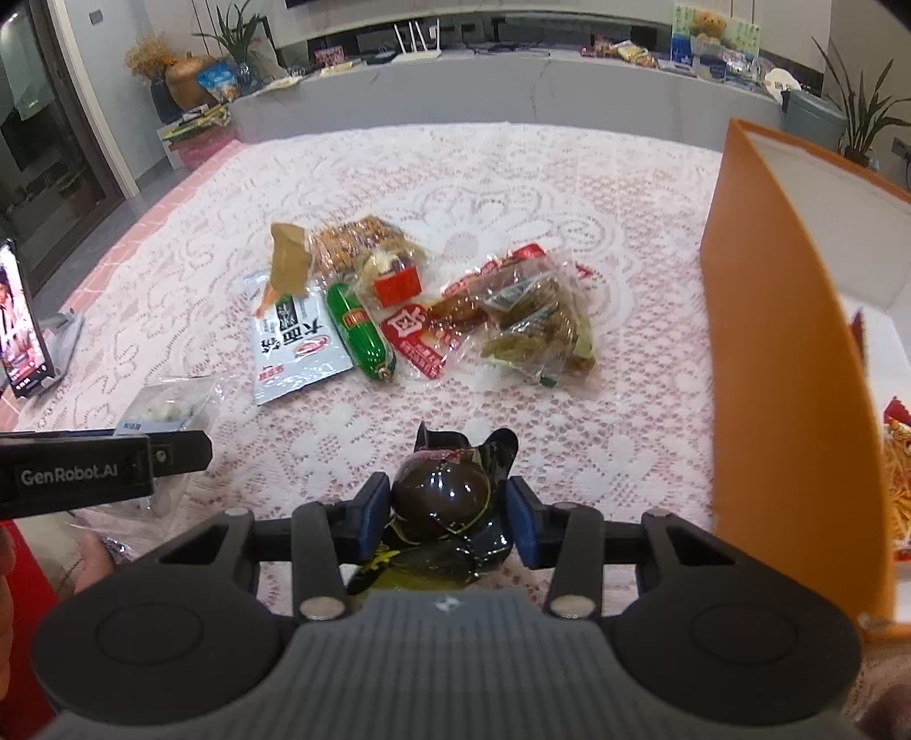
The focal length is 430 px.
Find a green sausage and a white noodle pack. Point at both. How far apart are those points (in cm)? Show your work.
Green sausage: at (362, 330), depth ≈ 23.9 cm
White noodle pack: at (295, 342), depth ≈ 25.9 cm
Gap in the image plane ≈ 4.8 cm
Depth gap = 25.9 - 23.9 = 2.0 cm
Total distance = √(gap in the image plane² + depth gap²) = √(4.8² + 2.0²) = 5.2 cm
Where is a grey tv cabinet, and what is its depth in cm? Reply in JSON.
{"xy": [512, 91], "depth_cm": 132.1}
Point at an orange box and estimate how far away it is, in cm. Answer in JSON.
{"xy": [785, 342], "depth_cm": 12.3}
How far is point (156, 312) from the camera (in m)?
0.33
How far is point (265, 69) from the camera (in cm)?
154.3
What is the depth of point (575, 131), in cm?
44.2
